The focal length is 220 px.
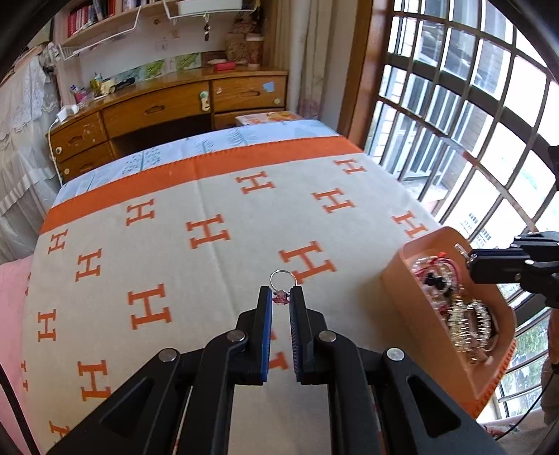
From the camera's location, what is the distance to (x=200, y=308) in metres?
0.187

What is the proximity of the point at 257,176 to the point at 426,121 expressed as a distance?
0.607 metres

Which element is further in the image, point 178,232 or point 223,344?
point 178,232

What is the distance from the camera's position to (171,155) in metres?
0.372

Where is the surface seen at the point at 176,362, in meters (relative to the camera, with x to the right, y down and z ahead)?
(-0.035, 0.046, 0.059)

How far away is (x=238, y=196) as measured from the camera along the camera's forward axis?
29.5 cm

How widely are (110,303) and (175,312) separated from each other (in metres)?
0.085

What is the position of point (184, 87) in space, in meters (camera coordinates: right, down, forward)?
(-0.385, -0.578, 0.707)

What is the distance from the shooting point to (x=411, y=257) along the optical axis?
0.235 metres

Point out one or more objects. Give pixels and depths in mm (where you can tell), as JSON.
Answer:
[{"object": "wooden desk", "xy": [163, 106], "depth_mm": 727}, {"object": "pale blue sheet", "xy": [192, 148], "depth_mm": 390}, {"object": "beige blanket", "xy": [213, 267], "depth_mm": 219}, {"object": "silver ring", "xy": [283, 281]}, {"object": "barred window", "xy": [467, 113]}]

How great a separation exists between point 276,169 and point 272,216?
4.19 inches

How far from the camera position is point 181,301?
0.622ft

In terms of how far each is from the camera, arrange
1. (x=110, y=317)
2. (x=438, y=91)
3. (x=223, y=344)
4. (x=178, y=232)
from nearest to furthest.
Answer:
(x=223, y=344), (x=110, y=317), (x=178, y=232), (x=438, y=91)

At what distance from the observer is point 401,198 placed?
12.56 inches

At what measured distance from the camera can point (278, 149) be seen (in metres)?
0.389

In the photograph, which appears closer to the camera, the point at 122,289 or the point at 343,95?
the point at 122,289

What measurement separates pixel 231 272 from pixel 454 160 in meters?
1.963

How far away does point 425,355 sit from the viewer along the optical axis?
155 mm
